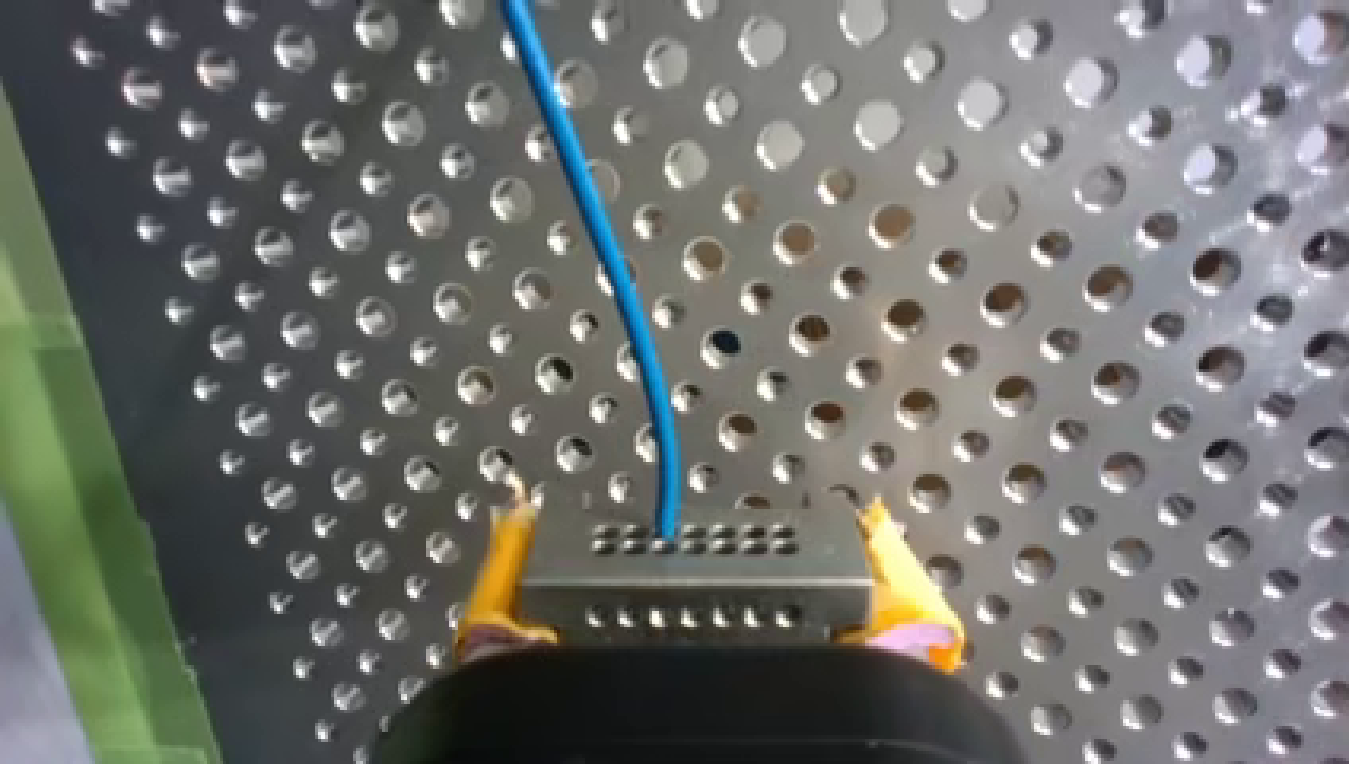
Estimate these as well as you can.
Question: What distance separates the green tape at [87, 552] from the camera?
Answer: 10.4 inches

